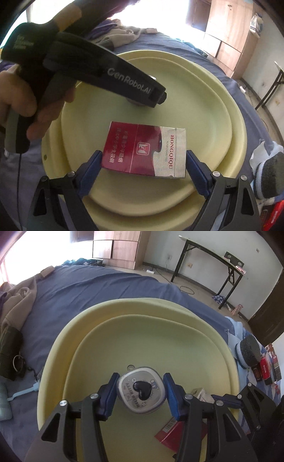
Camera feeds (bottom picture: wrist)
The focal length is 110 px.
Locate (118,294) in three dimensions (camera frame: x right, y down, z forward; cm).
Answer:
(-3.8, -9.4, 17.2)

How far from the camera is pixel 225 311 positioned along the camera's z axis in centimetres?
119.4

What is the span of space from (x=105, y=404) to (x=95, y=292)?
0.583 feet

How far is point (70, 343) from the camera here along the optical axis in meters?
0.088

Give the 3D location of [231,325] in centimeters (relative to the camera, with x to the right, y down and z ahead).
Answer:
(22.7, -5.6, 20.0)

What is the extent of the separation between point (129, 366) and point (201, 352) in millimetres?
100

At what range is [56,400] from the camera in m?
0.064

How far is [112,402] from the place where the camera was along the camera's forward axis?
0.255 ft

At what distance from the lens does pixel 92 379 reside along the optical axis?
0.323ft

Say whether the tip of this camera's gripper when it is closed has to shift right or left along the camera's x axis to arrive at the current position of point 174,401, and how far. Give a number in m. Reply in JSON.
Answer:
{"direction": "right", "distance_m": 0.025}

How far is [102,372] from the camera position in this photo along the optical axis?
4.15 inches

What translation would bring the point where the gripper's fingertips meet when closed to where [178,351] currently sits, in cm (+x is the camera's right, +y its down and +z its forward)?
(4.8, -3.0, 0.3)

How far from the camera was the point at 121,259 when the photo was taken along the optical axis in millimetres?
1074

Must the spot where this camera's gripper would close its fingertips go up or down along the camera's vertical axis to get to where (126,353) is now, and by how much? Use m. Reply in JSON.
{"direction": "up", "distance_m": 0.029}

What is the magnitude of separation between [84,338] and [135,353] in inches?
2.26

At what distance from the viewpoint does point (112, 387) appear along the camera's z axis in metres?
0.083

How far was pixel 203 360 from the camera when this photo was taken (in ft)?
0.439

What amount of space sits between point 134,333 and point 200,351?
93 mm

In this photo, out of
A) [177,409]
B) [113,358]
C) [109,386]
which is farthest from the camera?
[113,358]

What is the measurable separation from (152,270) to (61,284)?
1479 millimetres

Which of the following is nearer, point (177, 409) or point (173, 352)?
point (177, 409)

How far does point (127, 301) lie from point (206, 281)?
1.813m

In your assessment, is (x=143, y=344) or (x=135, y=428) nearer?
(x=135, y=428)

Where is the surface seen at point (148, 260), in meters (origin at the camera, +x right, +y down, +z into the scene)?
(0.122, -1.343, 1.299)

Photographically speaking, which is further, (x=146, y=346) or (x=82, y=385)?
(x=146, y=346)

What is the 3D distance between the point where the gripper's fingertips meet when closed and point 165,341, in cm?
5.3

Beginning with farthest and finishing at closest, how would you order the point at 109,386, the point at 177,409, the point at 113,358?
the point at 113,358, the point at 109,386, the point at 177,409
